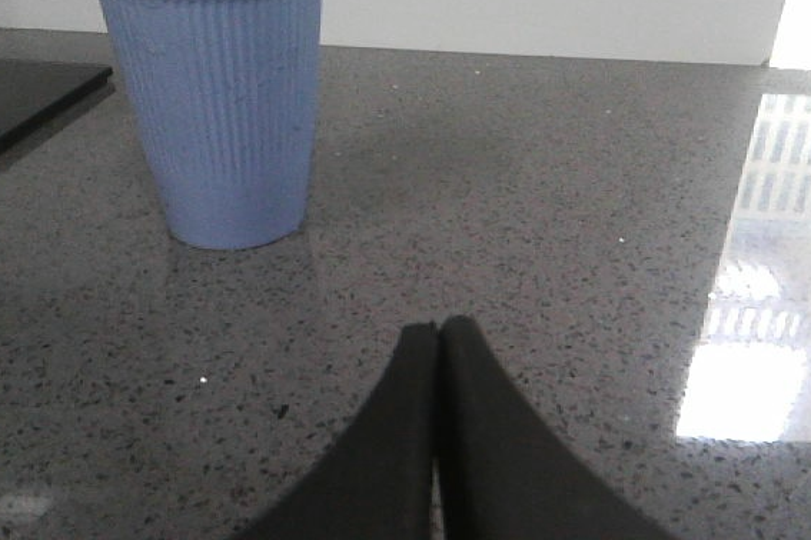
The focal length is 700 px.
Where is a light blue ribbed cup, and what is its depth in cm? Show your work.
Pixel: (210, 90)
Edge pixels: (126, 90), (315, 102)
Size in pixels = √((315 - 126)² + (102 - 90)²) = 189 px
Actual size ≈ 6.7 cm
Distance = focal length × actual size / size in pixels = 700 × 6.7 / 189 = 24.8 cm
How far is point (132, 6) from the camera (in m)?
0.229
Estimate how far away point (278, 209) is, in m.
0.281
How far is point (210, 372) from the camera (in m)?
0.219
